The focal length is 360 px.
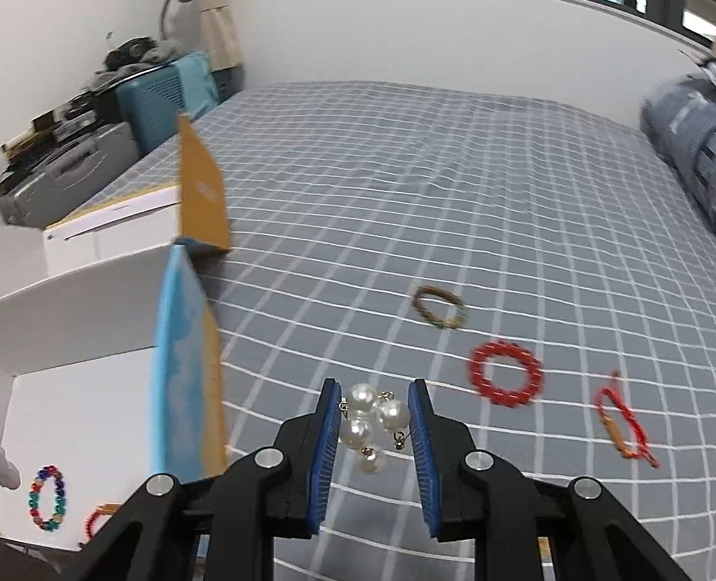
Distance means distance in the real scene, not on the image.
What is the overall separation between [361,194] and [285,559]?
0.532 m

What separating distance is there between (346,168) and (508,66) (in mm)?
676

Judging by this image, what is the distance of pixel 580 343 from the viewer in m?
0.325

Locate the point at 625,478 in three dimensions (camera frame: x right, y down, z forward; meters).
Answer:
(0.221, 0.156, 0.208)

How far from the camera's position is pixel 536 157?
70.7 cm

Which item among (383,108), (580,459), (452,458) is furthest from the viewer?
(383,108)

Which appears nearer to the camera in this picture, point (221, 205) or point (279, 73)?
point (221, 205)

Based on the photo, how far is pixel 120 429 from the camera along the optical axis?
268mm

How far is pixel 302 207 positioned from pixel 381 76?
0.754m

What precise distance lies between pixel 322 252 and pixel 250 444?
268 mm

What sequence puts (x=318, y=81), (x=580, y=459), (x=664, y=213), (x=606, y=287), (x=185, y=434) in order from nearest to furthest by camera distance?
(x=185, y=434) → (x=580, y=459) → (x=606, y=287) → (x=664, y=213) → (x=318, y=81)

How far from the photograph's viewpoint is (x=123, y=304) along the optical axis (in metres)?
0.287

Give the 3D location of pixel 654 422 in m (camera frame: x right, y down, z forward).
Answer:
(0.281, 0.124, 0.238)

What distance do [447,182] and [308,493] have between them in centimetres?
62.6

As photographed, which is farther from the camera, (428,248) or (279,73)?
(279,73)

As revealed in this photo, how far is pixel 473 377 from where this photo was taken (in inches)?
11.95

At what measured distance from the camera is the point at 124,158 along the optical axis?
84.7 centimetres

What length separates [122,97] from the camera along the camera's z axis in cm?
81.1

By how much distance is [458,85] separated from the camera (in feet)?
3.187

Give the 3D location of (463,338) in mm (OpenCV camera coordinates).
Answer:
(104, 47, 343)

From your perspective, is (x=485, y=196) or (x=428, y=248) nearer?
(x=428, y=248)

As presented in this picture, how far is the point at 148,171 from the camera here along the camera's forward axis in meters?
0.777

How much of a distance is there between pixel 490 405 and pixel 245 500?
0.865 ft
